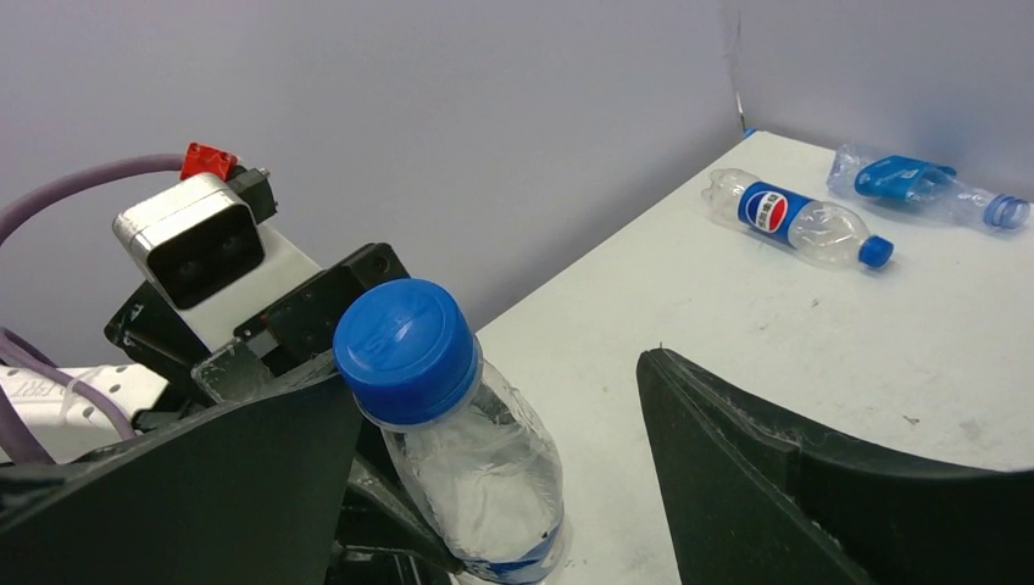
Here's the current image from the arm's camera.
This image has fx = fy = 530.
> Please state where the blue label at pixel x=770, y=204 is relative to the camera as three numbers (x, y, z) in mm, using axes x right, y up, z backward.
[302, 103, -619]
